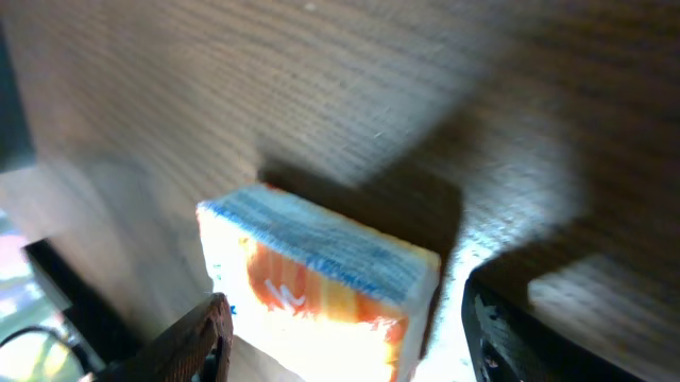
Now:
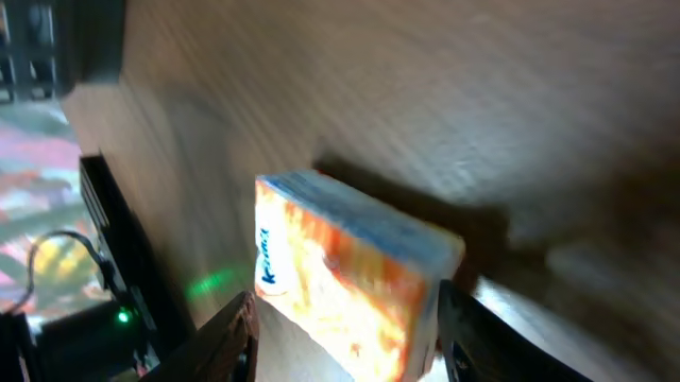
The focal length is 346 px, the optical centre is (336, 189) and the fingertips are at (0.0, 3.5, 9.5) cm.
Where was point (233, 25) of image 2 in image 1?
[114, 74]
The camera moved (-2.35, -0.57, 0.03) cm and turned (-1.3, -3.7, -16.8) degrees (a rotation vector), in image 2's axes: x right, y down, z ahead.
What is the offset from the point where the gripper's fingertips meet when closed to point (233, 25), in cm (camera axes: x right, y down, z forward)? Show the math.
Match in image 1: (114, 74)
Lens distortion: small
With the camera's turn undone = (114, 74) rotated by (1.3, 3.7, 16.8) degrees = (184, 15)
Parallax in x = 184 - 233 = -49 px
Pixels from centre = 184 - 336 = -152 px
Depth = (focal length * move right - pixels from centre * move ahead) / parallax = (346 * (-2.35) - (-152) * 0.03) / (-49) = (-813.1 - (-4.56)) / (-49) = -808.54 / (-49) = 16.5 cm
Right of the camera = (x - centre x) * depth / focal length = (233 - 336) * 16.5 / 346 = -4.9 cm
Down from the camera = (y - centre y) * depth / focal length = (25 - 189) * 16.5 / 346 = -7.8 cm
From the fingertips = (right, down, depth) - fingertips = (-4.9, -7.8, 16.5) - (0.0, 3.5, 9.5) = (-4.9, -11.3, 7.0) cm
If I closed now, would that point be between the fingertips? no
